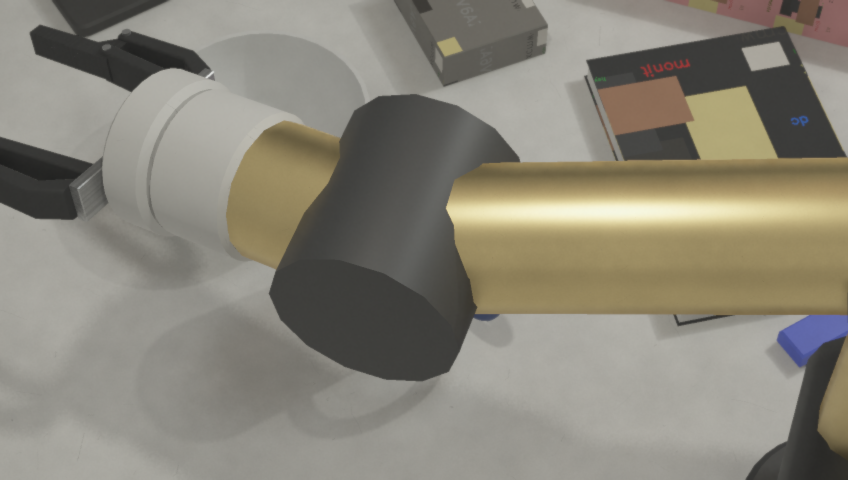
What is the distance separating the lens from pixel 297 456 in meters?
0.946

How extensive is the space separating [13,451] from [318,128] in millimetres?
284

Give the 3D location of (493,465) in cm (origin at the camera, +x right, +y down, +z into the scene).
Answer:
(3.9, 12.8, 94.3)

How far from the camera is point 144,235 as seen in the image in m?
1.036

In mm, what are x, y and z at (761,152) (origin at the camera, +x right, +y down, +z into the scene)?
(214, -55, 1053)

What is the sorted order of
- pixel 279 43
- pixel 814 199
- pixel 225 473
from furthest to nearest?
1. pixel 279 43
2. pixel 225 473
3. pixel 814 199

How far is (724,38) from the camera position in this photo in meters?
1.110

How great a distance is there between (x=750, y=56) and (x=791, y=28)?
51mm

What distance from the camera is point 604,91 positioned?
108.2 cm

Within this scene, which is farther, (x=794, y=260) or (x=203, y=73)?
(x=203, y=73)

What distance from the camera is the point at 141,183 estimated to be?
0.744 m

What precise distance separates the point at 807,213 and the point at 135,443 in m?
0.450

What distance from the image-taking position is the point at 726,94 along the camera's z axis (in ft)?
3.547

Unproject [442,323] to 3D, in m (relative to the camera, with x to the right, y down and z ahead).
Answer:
(0.007, 0.034, 0.674)

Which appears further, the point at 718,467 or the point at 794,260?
the point at 718,467

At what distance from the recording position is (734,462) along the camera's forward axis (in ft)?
3.099

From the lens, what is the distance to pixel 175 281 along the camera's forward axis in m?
1.016

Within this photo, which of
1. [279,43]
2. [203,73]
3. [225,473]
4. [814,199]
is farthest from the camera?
[279,43]

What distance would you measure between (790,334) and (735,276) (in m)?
0.331

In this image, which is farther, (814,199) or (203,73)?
(203,73)

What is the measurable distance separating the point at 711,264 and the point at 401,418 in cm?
33.6

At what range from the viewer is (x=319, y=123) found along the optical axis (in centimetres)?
107.5

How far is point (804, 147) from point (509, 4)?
0.216 m
